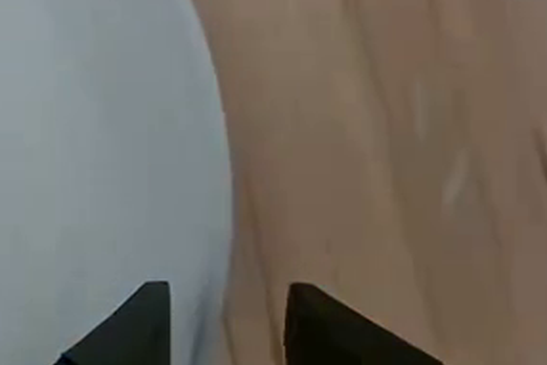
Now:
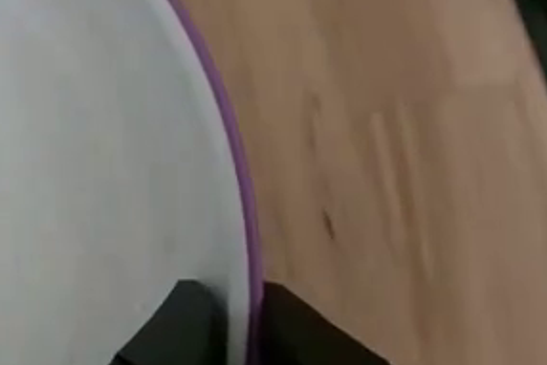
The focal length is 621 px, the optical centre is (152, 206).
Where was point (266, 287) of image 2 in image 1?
on the gripper
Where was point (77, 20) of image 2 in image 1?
out of view
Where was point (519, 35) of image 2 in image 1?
out of view
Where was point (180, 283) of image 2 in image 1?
on the gripper
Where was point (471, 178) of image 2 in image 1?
out of view
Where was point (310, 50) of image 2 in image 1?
out of view
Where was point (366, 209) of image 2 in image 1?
out of view
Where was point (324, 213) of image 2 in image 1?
out of view
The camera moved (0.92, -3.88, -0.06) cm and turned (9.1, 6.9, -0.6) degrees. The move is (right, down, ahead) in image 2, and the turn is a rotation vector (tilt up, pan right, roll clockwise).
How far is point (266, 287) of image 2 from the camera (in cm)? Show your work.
Same point in image 1: it moves with the camera, so can't triangulate
Depth ~ 10.6 cm
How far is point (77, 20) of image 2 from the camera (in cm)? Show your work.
Same point in image 1: out of view, so can't triangulate
Depth ~ 11.9 cm
